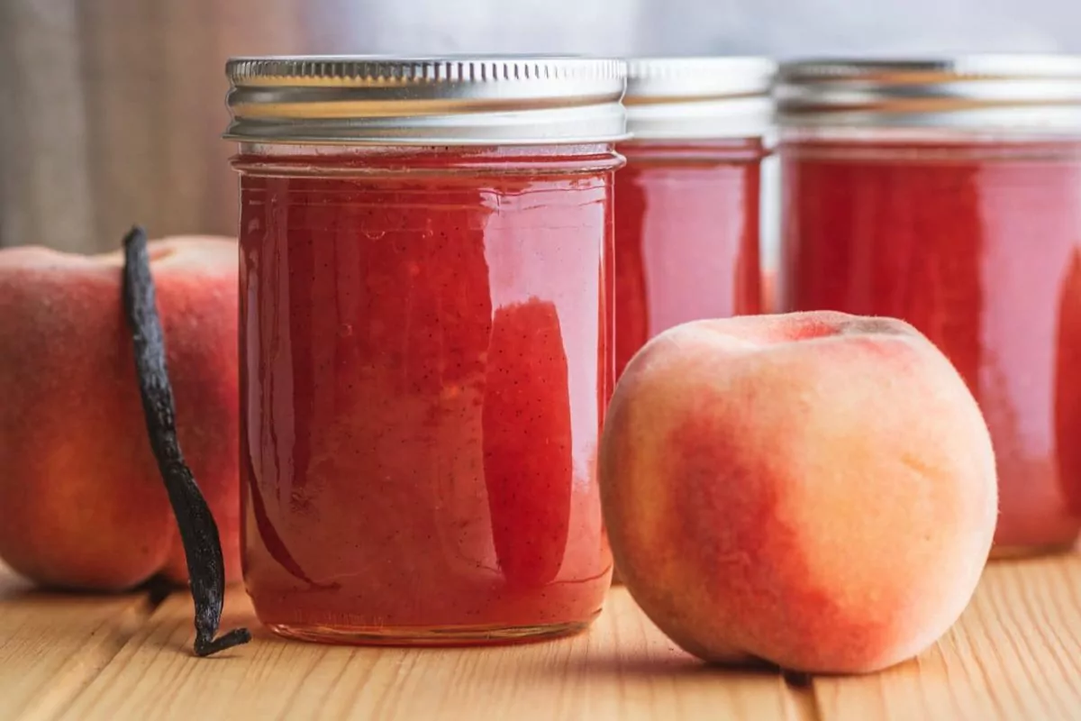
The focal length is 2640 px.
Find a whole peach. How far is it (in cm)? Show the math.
Location: (796, 491)
Edge pixels: (602, 442), (991, 536)
Size in the image = √((991 - 602)² + (536 - 442)²) = 400 px
True size ≈ 6.8 cm
Depth = focal length × true size / size in the image = 2640 × 6.8 / 400 = 44.9 cm
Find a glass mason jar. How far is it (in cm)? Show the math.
Location: (425, 342)
Edge pixels: (421, 641), (429, 61)
Size in the image = √((429 - 421)² + (641 - 61)²) = 580 px
True size ≈ 10.3 cm
Depth = focal length × true size / size in the image = 2640 × 10.3 / 580 = 46.9 cm
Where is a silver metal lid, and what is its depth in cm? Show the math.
Location: (426, 101)
Edge pixels: (228, 101), (621, 97)
Size in the image = √((621 - 228)² + (101 - 97)²) = 393 px
True size ≈ 6.9 cm
Depth = focal length × true size / size in the image = 2640 × 6.9 / 393 = 46.4 cm
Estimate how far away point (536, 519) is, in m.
0.48
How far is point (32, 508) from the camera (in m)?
0.52
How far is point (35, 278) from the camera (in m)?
0.52
